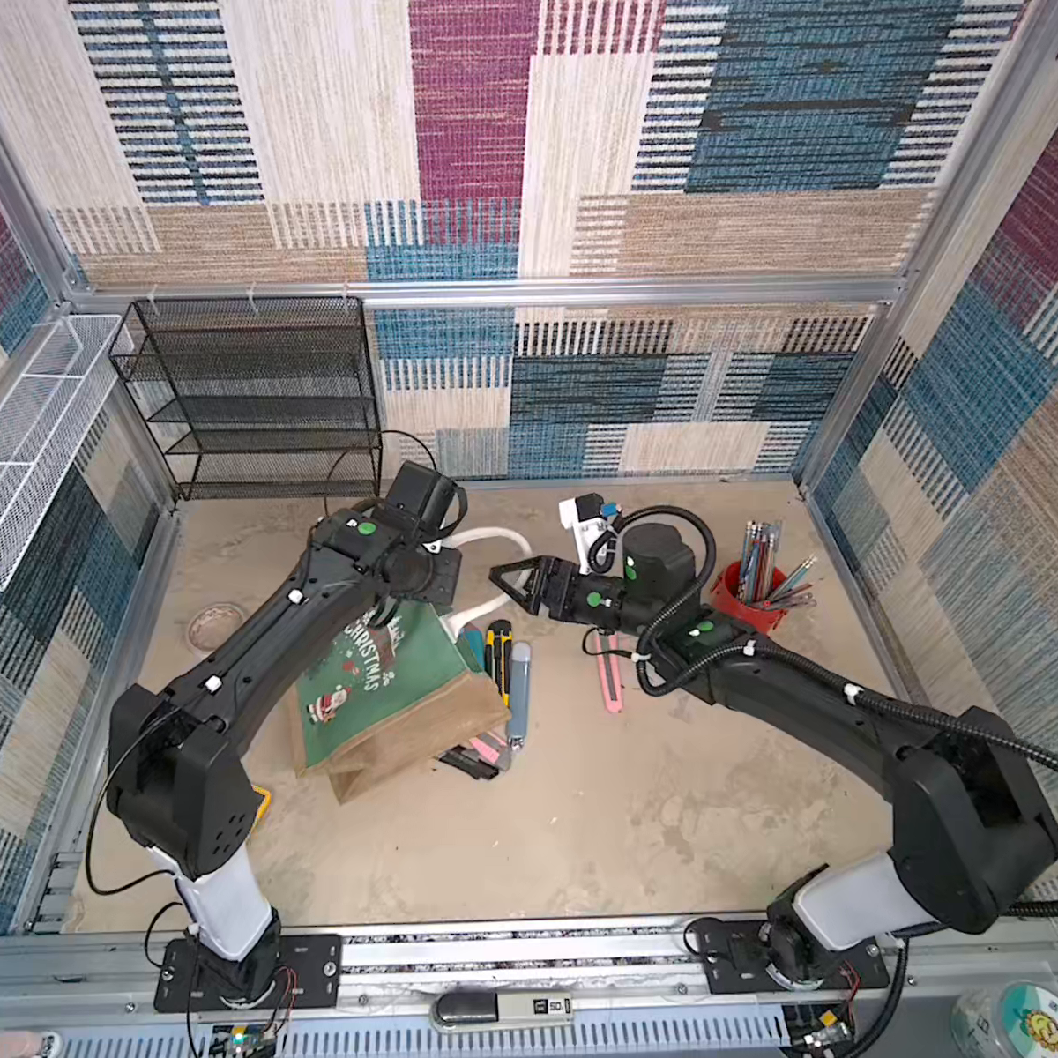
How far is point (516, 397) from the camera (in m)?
1.135
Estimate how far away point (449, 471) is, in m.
1.253
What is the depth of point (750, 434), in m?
1.207
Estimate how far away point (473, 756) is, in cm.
89.8
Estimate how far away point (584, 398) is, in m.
1.139
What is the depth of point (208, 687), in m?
0.472
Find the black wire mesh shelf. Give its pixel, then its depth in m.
(228, 396), 1.125 m
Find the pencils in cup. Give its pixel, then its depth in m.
(759, 541), 0.948 m
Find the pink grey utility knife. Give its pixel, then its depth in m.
(501, 755), 0.899 m
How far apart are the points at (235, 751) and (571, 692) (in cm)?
59.5
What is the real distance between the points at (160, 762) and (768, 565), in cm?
81.5
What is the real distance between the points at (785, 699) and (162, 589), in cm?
95.5
